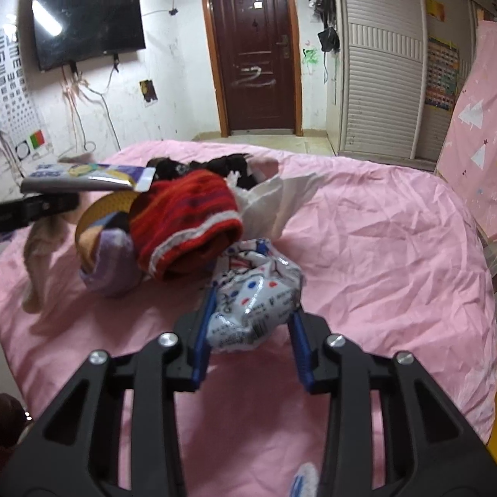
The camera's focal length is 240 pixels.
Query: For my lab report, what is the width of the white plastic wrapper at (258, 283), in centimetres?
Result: 3.9 cm or so.
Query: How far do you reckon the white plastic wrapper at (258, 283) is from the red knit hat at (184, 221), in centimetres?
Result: Looks like 5.9 cm.
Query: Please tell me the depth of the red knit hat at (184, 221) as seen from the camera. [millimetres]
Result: That's 130 mm.
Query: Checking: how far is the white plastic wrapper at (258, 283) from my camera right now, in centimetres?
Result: The white plastic wrapper at (258, 283) sits about 9.9 cm away.
